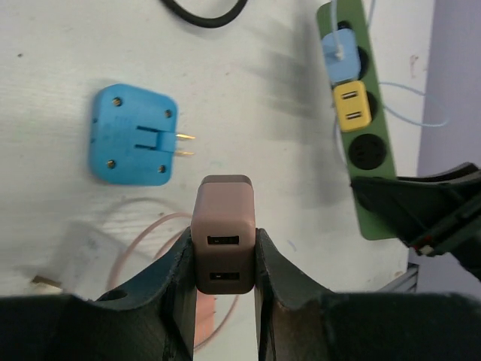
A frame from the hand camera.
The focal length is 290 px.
Operator: How far off is the yellow plug seen at (x=351, y=101) from the brown plug seen at (x=222, y=226)? (Unit: cm) Round it. Leave out the unit.
Robot: 20
Operator: Before I go further, how long is the yellow plug seen at (x=351, y=101)? (Unit: cm) Round it. Leave out the unit.
Robot: 4
Operator: From the image, estimate how long the brown plug seen at (x=222, y=226) really is. (Unit: cm) Round it. Leave out the unit.
Robot: 5
Operator: Which is the more faraway one, the brown plug seen at (x=222, y=226) or the yellow plug seen at (x=351, y=101)?
Robot: yellow plug
Operator: For my lab report, what is the width of the yellow plug seen at (x=351, y=101)? (Unit: cm) Round it. Leave out the unit.
Robot: 3
Operator: Confirm or deny: the blue plug seen at (x=134, y=119) is wider than 8 centimeters. True or false?
Robot: false
Operator: Depth of the blue plug seen at (x=134, y=119) from the viewer? (Unit: cm) Round it. Leave out the unit.
Robot: 19
